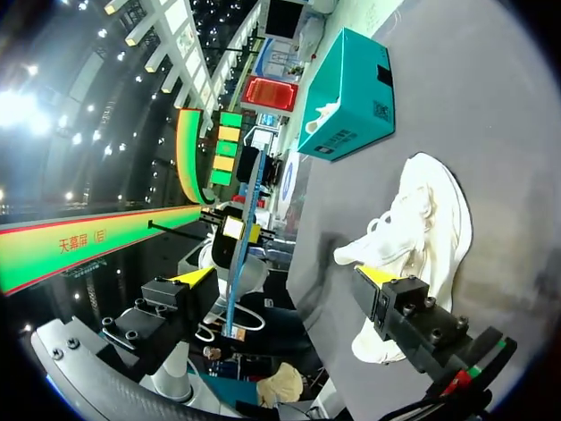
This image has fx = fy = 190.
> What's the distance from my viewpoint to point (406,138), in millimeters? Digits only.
292
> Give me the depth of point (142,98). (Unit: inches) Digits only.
167.1
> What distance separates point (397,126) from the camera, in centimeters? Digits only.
31.9
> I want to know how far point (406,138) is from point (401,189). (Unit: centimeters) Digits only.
15.0
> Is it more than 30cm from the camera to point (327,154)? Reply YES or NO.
YES
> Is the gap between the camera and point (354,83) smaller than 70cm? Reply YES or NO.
YES
